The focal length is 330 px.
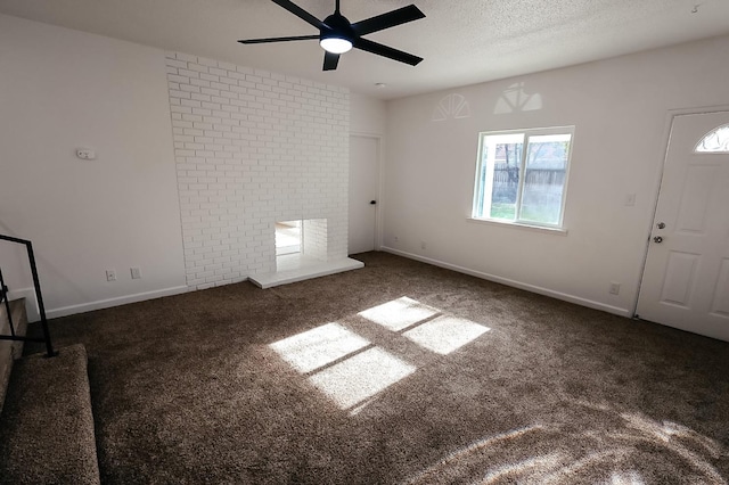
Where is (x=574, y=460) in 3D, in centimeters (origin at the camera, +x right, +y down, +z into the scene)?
(112, 116, 178)

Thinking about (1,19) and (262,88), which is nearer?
(1,19)

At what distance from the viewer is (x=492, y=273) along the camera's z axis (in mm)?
4734

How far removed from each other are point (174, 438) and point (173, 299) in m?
2.28

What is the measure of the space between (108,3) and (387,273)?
402 centimetres

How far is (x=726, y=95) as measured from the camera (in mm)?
2867

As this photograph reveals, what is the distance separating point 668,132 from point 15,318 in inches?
235

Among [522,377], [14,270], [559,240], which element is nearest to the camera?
[522,377]

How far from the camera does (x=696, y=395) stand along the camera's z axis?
233 cm

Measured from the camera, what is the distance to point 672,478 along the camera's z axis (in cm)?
168

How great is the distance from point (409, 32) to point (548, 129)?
7.02 ft

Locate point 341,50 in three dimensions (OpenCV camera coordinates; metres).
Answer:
(-0.16, -1.33, 2.31)

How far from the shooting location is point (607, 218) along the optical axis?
3619 mm

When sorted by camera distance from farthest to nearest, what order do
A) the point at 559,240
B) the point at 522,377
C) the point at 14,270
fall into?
the point at 559,240
the point at 14,270
the point at 522,377

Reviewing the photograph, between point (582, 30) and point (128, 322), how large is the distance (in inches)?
190

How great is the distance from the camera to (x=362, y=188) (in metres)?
5.97

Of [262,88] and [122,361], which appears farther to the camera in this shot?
[262,88]

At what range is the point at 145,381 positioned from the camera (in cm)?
234

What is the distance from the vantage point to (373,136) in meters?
5.79

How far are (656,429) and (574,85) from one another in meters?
3.35

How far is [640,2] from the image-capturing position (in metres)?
2.30

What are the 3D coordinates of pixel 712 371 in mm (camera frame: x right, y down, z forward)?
(2728, 1013, 2611)

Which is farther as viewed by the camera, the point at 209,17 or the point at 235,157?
the point at 235,157
